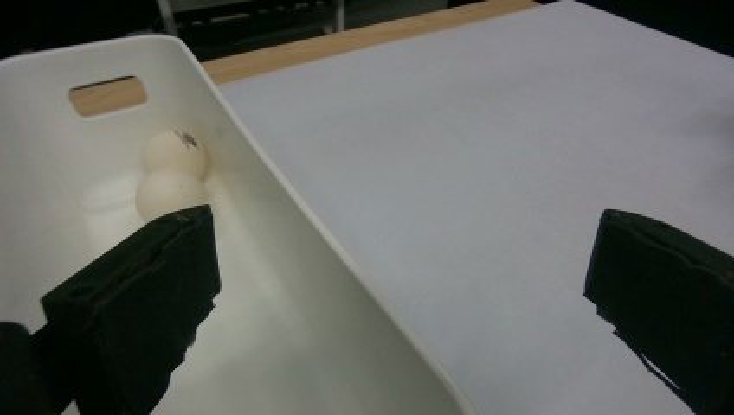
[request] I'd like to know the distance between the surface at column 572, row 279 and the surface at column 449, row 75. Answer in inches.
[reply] About 10.3 in
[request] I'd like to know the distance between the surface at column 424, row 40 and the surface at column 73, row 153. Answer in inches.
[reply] About 15.3 in
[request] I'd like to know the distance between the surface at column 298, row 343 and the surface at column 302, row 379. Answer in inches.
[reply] About 0.7 in
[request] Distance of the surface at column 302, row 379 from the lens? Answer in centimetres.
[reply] About 18.3 cm
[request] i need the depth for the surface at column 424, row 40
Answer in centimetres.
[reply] About 46.8 cm
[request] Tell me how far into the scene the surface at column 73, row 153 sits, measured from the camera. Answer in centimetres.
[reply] About 23.8 cm
